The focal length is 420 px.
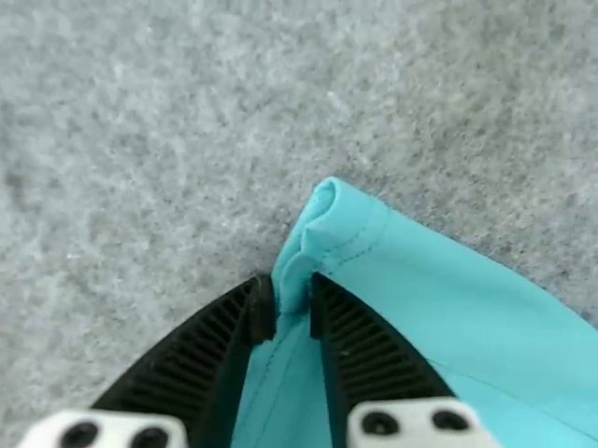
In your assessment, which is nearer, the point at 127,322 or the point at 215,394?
the point at 215,394

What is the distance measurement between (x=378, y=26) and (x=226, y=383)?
0.09 m

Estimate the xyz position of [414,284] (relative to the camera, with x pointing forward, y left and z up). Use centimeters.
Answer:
(12.8, -3.8, -1.9)

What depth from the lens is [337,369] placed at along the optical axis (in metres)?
0.09

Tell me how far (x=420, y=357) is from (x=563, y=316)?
7.2cm

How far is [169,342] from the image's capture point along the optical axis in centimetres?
9.9

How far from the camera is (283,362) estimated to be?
131mm

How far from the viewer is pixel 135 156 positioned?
10.6 cm

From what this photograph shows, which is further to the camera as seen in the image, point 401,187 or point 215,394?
point 401,187

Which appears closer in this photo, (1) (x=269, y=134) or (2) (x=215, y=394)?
(2) (x=215, y=394)

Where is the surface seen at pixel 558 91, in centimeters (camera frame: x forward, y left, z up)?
(11.9, -7.5, 3.6)

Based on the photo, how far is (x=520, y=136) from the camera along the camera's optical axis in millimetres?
121

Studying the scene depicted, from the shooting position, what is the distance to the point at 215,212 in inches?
4.47

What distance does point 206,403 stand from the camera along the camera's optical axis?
82mm

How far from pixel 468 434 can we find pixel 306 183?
0.224ft

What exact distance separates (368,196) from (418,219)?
0.02 m

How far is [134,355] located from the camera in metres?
0.12

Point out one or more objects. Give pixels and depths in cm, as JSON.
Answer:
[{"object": "teal shirt", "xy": [448, 309], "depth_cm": 13.2}]
